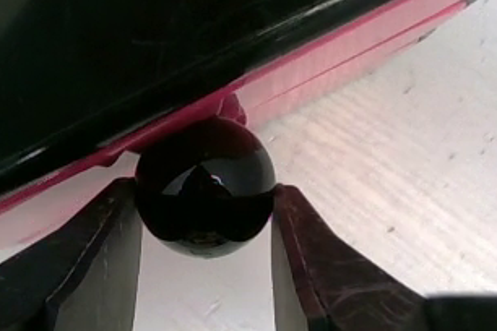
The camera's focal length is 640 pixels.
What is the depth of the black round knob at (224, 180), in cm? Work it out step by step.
Real size ≈ 3.1 cm
Opposite edges: (145, 221), (268, 159)
Size in pixels = √((268 − 145)² + (221 − 159)²) = 138 px
Depth = focal length × real size / size in pixels = 640 × 3.1 / 138 = 14.4 cm
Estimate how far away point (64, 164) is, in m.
0.116
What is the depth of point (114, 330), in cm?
11.3
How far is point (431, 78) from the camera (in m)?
0.288
